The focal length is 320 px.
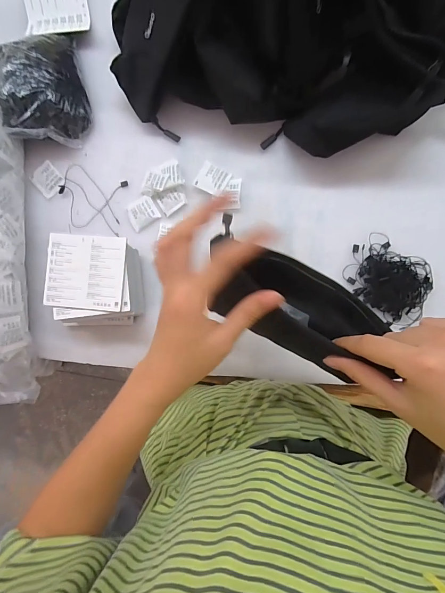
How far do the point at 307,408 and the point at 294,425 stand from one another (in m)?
0.028

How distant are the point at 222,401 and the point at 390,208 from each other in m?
0.324

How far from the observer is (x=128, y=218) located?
446 millimetres

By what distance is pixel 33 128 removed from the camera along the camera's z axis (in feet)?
1.375

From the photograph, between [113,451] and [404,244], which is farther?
[404,244]

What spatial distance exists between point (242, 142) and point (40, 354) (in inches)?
16.11

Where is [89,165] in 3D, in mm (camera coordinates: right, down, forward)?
(-193, -191, 460)

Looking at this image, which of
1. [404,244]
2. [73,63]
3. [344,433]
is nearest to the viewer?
[344,433]

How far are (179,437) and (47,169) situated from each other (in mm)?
417

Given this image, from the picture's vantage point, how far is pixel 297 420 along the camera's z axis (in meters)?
0.335

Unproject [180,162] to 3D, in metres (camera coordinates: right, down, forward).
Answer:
(-0.058, -0.186, 0.437)

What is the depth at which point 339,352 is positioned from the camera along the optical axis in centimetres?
24.6

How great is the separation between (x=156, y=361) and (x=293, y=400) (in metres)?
0.177

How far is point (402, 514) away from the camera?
23.8cm

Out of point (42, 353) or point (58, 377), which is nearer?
point (42, 353)

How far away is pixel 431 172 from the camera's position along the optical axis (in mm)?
403

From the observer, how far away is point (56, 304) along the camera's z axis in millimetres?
389

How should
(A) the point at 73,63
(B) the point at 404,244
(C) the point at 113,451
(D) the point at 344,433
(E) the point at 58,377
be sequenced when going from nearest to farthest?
(C) the point at 113,451 → (D) the point at 344,433 → (B) the point at 404,244 → (A) the point at 73,63 → (E) the point at 58,377

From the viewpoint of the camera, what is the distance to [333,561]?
19.8cm

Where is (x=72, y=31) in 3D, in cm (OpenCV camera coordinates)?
(-21.6, -38.0, 45.4)

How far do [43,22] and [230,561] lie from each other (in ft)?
2.214

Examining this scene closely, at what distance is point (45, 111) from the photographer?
16.48 inches
